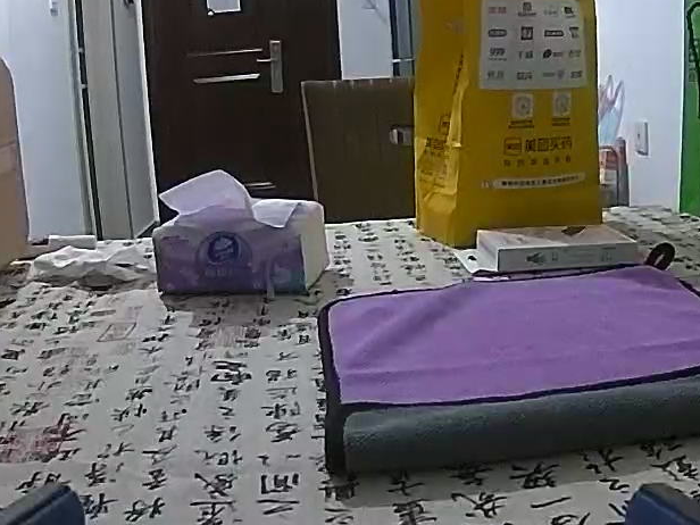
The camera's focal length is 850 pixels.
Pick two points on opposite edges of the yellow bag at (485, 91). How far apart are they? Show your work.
Physical size: about 18.7 cm
Edge pixels: (414, 93), (594, 88)
Size in the image = sqrt((594 - 414)^2 + (93 - 88)^2) = 180 px
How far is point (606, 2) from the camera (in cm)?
235.7
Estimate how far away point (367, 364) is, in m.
0.51
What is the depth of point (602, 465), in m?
0.37
